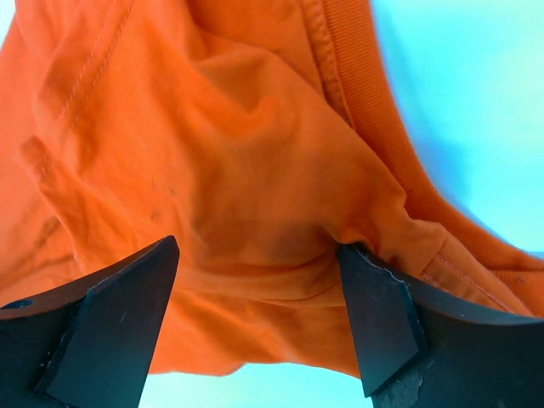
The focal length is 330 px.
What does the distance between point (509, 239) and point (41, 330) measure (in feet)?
0.48

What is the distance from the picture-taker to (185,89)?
0.481ft

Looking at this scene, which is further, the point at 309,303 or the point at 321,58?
the point at 309,303

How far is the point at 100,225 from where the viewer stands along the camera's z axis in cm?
19.9

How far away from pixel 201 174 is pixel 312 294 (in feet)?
0.24

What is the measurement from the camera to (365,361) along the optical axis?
112 millimetres

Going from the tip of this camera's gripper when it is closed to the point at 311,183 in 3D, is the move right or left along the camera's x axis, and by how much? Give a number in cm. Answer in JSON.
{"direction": "right", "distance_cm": 2.2}

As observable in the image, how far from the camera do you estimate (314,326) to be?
0.518 feet

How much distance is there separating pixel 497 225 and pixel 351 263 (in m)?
0.06

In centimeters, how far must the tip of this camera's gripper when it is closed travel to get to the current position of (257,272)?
1.4

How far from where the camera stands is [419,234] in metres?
0.12

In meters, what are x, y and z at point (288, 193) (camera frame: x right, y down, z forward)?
(0.007, -0.006, 0.137)

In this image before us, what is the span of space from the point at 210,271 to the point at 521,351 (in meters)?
0.13

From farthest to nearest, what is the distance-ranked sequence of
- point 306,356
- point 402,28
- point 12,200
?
point 12,200
point 306,356
point 402,28

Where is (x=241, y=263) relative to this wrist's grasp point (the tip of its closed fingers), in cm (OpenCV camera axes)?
(-0.8, 0.9, 0.7)

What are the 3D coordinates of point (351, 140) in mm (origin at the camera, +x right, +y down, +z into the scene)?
(30, -26, 125)

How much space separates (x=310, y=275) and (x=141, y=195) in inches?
3.87

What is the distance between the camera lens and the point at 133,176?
17.6 centimetres

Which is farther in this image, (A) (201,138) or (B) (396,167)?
(A) (201,138)

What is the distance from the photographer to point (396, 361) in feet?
0.28

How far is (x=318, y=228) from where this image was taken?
138 millimetres

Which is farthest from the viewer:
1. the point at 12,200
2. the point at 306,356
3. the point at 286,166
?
the point at 12,200

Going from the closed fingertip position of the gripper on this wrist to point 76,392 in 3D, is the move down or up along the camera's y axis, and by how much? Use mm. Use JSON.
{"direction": "down", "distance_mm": 25}

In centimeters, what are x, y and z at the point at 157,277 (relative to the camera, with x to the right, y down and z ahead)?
(-4.3, 2.5, 12.3)

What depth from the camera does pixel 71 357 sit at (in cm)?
7.1

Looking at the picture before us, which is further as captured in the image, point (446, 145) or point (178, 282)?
point (178, 282)
